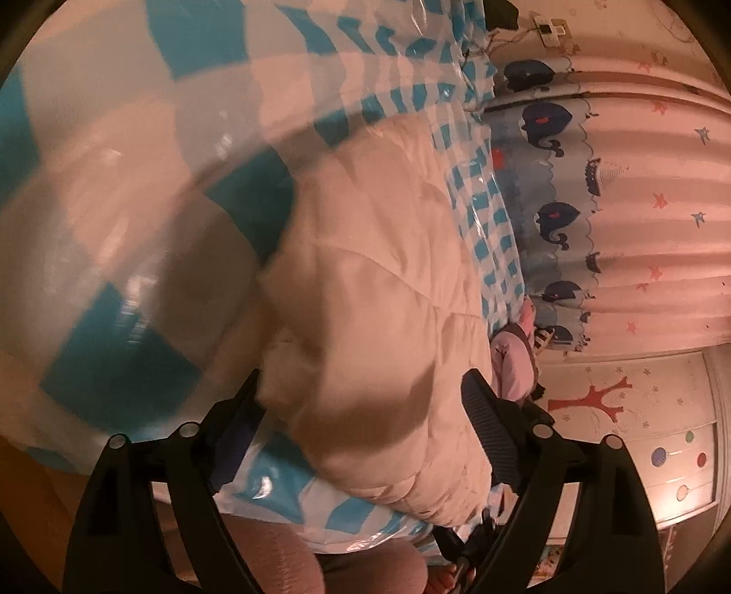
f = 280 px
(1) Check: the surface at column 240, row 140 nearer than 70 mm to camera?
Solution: No.
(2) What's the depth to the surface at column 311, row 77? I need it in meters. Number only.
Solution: 0.120
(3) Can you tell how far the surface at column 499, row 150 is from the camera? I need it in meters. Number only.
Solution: 0.900
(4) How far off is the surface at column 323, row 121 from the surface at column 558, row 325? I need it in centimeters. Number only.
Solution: 180.9
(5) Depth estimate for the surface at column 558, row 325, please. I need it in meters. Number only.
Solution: 1.442
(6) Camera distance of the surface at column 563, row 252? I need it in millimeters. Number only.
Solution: 1085
